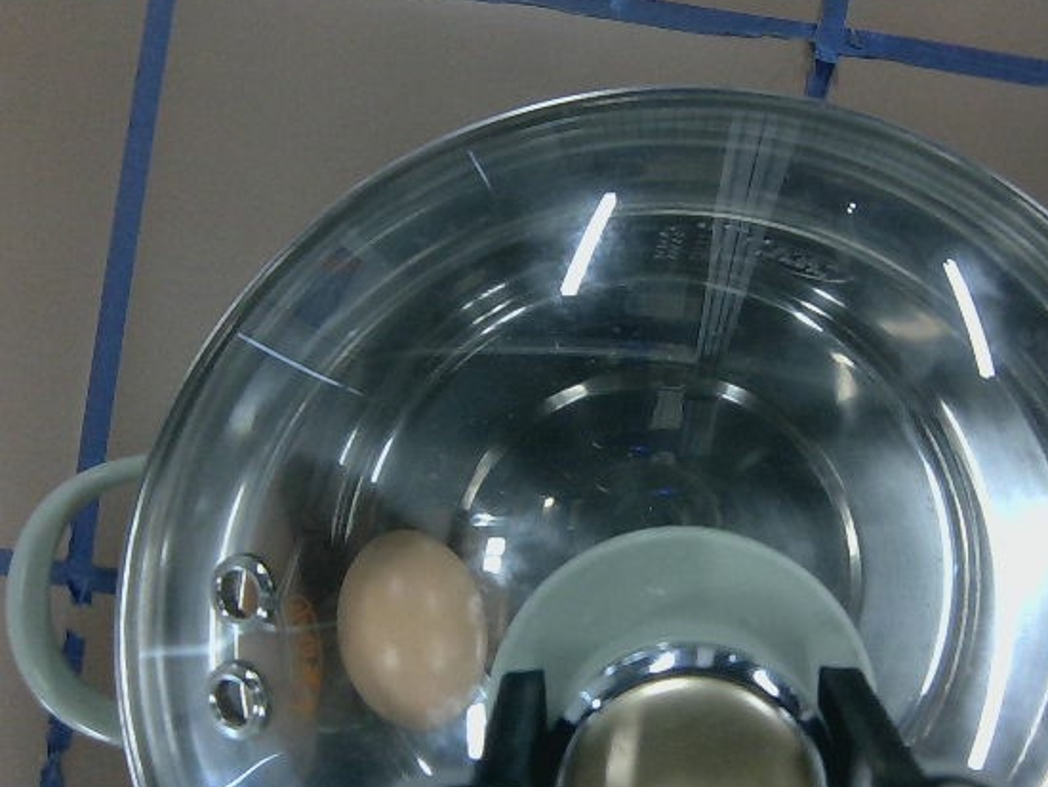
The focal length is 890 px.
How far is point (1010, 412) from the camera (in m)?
0.21
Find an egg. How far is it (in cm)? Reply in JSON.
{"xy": [412, 624], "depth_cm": 22.5}
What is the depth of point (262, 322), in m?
0.20
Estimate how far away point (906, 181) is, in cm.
19.4
